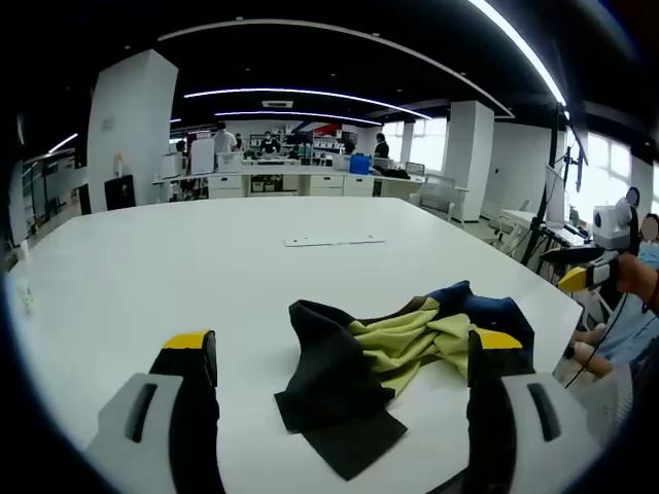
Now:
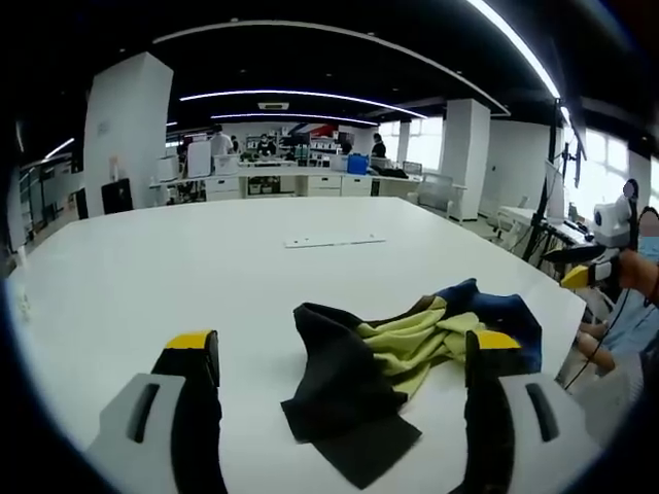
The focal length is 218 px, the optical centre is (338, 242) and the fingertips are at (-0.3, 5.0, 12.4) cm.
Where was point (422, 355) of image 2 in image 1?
[412, 354]
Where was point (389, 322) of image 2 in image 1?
[381, 321]
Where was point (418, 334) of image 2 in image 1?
[408, 334]
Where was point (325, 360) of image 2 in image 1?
[318, 356]
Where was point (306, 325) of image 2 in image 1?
[301, 322]
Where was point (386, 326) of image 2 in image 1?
[377, 325]
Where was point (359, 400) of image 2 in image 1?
[349, 395]
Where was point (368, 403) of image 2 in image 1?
[358, 399]
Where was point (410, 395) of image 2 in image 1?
[397, 392]
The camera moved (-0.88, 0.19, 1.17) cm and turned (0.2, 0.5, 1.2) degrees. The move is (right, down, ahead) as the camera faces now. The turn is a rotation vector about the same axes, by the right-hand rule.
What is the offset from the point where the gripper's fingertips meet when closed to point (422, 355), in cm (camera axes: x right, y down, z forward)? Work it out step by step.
Match in image 1: (412, 354)
Lens distortion: too large to triangulate
Depth ≈ 23.4 cm
Right of the camera ≈ 10.6 cm
Down from the camera ≈ 14.2 cm
From the fingertips = (right, down, depth) − fingertips = (10.6, 14.2, 23.4) − (-0.3, 5.0, 12.4) = (10.9, 9.2, 11.0) cm
Would the fingertips close on that exact spot? no
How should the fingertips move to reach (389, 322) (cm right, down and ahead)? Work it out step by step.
Match in image 1: (381, 321)
Lens distortion: small
Corrected for the turn = (381, 321) rotated by (-0.2, -0.5, -1.2) degrees = (381, 321)
Shift in x = 381 − 389 = -8 px, too small to triangulate
Depth ≈ 26.5 cm
Right of the camera ≈ 6.6 cm
Down from the camera ≈ 10.4 cm
From the fingertips = (right, down, depth) − fingertips = (6.6, 10.4, 26.5) − (-0.3, 5.0, 12.4) = (6.9, 5.4, 14.1) cm
Would the fingertips close on that exact spot? no
